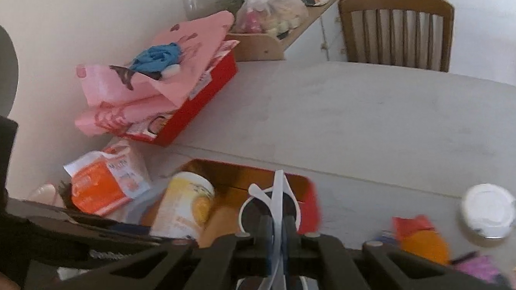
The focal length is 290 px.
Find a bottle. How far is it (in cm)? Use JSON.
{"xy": [186, 207], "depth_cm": 24.2}
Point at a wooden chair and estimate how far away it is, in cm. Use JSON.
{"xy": [395, 28], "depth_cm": 99.5}
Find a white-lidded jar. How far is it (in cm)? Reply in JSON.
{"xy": [487, 210], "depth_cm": 25.8}
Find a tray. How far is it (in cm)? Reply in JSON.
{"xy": [307, 200], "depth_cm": 28.8}
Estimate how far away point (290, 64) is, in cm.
65.2
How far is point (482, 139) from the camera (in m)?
0.355
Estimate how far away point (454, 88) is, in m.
0.451
